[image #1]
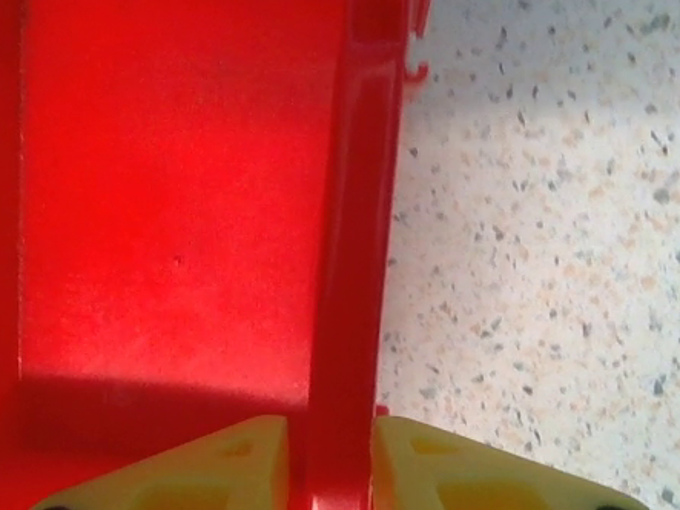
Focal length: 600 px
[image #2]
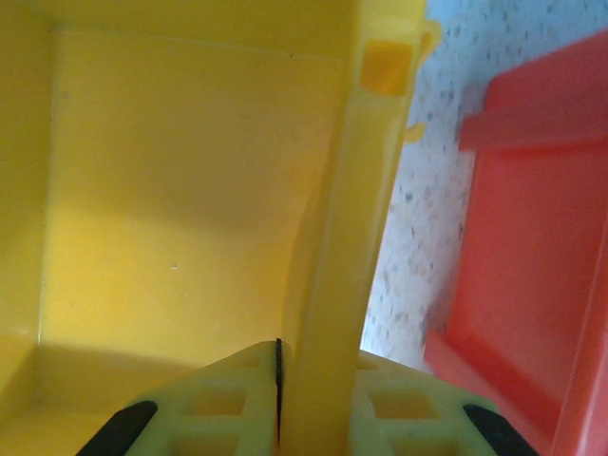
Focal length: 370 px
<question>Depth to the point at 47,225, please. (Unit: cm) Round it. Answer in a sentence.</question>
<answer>The z-distance from the camera to the point at 47,225 is 13 cm.</answer>
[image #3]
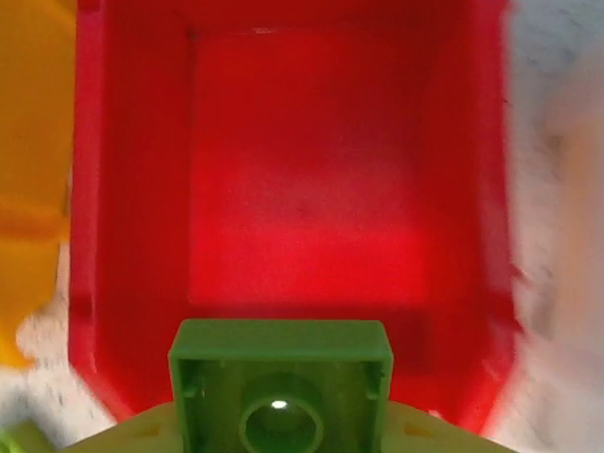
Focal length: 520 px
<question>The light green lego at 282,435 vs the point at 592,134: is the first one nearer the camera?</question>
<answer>yep</answer>
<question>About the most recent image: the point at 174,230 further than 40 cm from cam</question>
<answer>nope</answer>
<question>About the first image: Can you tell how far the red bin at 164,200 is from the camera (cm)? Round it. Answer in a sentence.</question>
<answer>Measured from the camera, the red bin at 164,200 is 16 cm away.</answer>
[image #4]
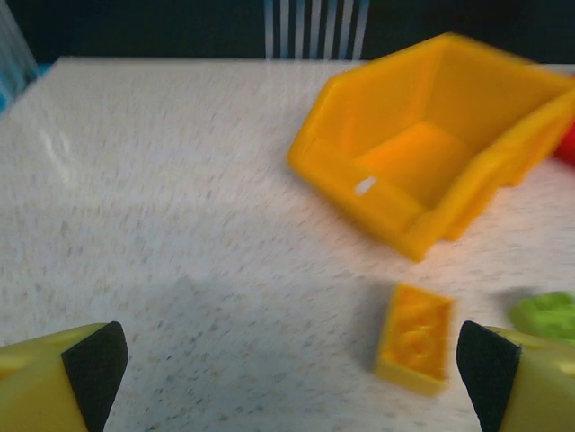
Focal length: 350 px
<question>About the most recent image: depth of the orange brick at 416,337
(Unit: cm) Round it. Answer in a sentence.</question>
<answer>Relative to the camera, the orange brick at 416,337 sits at a depth of 17 cm.</answer>
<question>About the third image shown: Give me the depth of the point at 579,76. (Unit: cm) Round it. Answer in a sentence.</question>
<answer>The picture puts the point at 579,76 at a depth of 21 cm.</answer>
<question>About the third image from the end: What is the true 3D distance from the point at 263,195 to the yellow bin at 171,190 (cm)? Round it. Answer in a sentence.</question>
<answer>Between the point at 263,195 and the yellow bin at 171,190, the distance is 3 cm.</answer>
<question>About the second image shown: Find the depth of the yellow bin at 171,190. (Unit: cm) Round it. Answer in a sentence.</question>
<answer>From the lens, the yellow bin at 171,190 is about 13 cm away.</answer>
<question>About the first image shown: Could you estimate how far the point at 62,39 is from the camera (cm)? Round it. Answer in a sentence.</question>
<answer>The distance from the camera to the point at 62,39 is 16 cm.</answer>
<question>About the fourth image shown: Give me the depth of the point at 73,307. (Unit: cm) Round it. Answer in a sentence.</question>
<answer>The range from the camera to the point at 73,307 is 20 cm.</answer>
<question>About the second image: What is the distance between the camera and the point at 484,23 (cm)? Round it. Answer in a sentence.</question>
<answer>As far as I can tell, the point at 484,23 is 15 cm from the camera.</answer>
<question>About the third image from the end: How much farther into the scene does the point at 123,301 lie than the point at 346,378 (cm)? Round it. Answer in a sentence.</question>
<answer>The camera's distance to the point at 123,301 is greater than its distance to the point at 346,378 by 8 cm.</answer>
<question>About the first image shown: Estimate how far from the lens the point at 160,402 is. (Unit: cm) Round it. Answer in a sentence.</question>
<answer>The point at 160,402 sits 18 cm from the camera.</answer>
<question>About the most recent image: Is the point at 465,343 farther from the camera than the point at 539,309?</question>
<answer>nope</answer>
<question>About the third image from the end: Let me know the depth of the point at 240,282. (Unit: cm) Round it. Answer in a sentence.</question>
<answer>The picture puts the point at 240,282 at a depth of 14 cm.</answer>
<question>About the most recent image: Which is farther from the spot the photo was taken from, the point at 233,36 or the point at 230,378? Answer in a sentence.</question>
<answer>Between the point at 233,36 and the point at 230,378, the more distant from the lens is the point at 233,36.</answer>
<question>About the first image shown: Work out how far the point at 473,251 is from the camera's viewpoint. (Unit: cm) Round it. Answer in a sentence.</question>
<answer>The point at 473,251 is at a depth of 17 cm.</answer>
